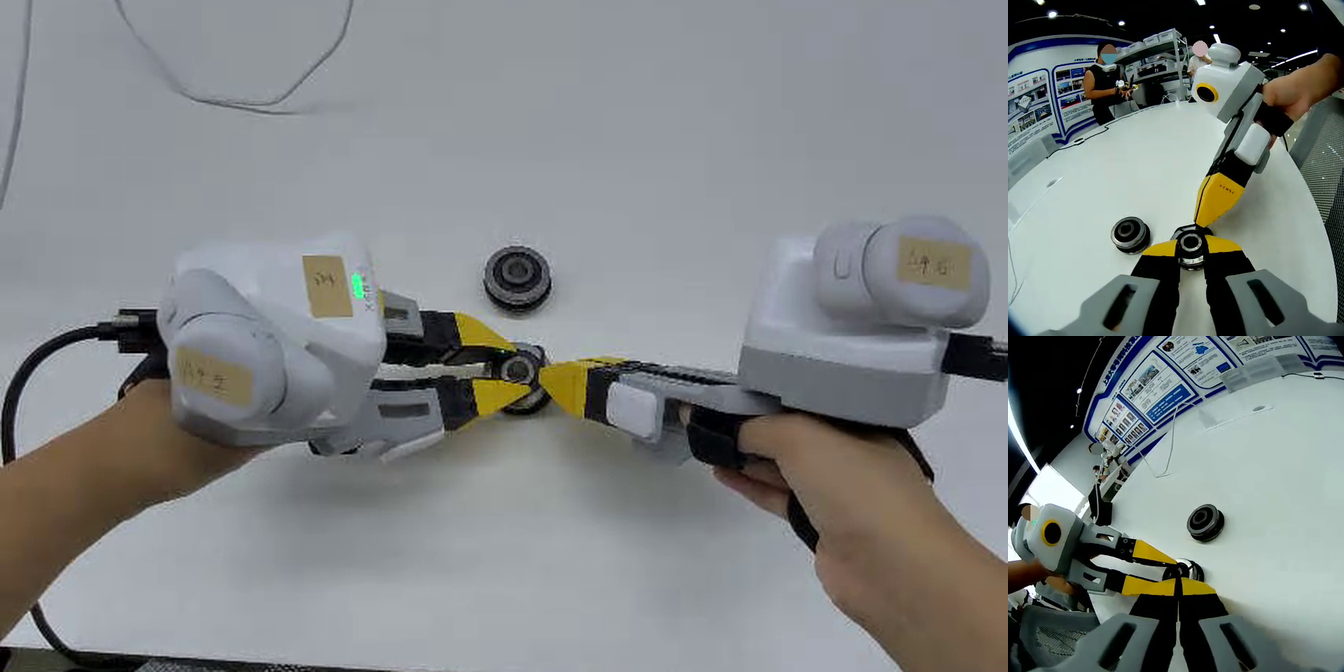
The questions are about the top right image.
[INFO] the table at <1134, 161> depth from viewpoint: 335 mm
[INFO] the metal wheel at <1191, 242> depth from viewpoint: 119 mm
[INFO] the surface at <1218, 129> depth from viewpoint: 437 mm
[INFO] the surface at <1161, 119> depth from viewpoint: 699 mm
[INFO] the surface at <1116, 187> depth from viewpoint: 254 mm
